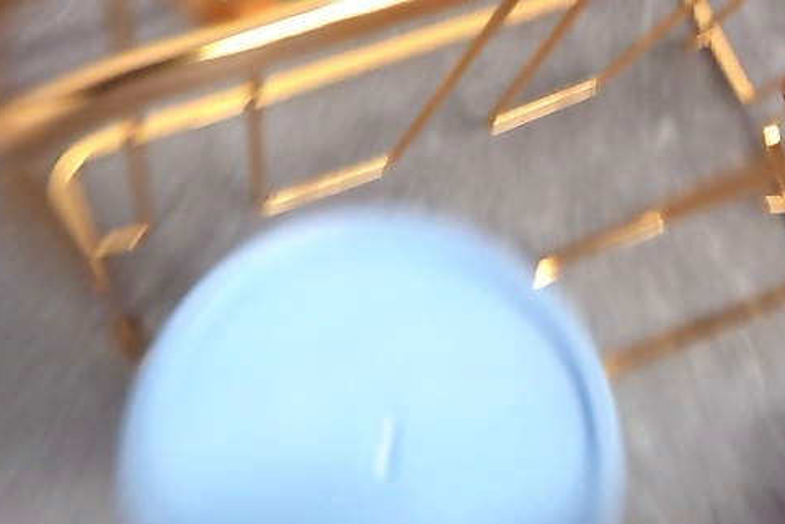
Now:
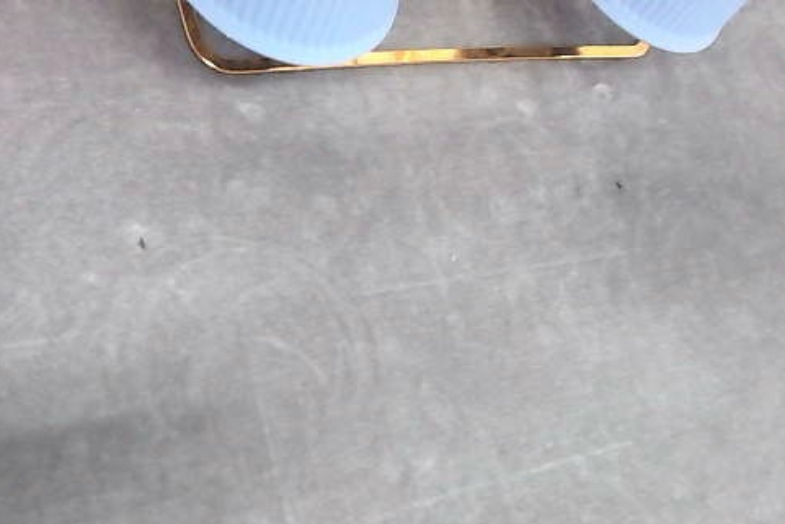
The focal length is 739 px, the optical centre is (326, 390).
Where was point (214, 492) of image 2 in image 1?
out of view
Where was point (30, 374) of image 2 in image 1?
out of view
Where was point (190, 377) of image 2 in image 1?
out of view
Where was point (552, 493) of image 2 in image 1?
out of view
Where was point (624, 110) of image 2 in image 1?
[781, 382]
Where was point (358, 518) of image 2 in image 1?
out of view
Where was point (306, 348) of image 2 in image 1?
out of view
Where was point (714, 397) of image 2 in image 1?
out of view
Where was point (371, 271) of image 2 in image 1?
out of view
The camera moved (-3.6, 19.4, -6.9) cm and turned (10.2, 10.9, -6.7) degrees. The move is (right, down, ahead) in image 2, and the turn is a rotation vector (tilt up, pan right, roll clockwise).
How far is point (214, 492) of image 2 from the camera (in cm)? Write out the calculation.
Same point in image 1: out of view, so can't triangulate
Estimated depth ≈ 24.3 cm
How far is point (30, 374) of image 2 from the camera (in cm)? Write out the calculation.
Same point in image 1: out of view, so can't triangulate
Estimated depth ≈ 23.1 cm
